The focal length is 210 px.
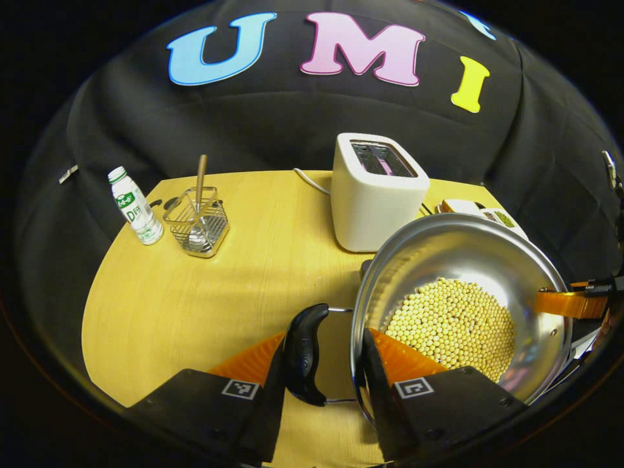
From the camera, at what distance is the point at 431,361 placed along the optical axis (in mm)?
75

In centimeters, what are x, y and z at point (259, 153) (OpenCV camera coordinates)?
(-17.5, -29.5, 62.7)

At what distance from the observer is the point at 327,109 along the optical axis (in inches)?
20.33

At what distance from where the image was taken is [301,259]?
1.190ft

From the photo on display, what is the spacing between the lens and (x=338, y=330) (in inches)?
10.22

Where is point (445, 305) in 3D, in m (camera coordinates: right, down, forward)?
(0.137, 0.084, 0.174)

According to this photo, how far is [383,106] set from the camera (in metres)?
0.499

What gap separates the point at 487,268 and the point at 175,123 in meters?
0.826

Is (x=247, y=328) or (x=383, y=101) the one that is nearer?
(x=247, y=328)

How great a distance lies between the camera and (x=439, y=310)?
6.73 inches

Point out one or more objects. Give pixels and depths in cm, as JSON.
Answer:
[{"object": "black side handle", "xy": [303, 354], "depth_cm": 10.2}]

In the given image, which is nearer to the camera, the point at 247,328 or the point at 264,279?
the point at 247,328

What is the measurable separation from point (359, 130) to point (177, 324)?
28.26 inches

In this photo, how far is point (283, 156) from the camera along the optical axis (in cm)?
64.7

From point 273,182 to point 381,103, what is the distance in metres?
0.424

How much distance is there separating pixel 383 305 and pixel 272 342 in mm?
104

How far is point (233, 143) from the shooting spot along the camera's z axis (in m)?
0.582

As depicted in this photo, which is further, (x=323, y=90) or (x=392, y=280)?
(x=323, y=90)
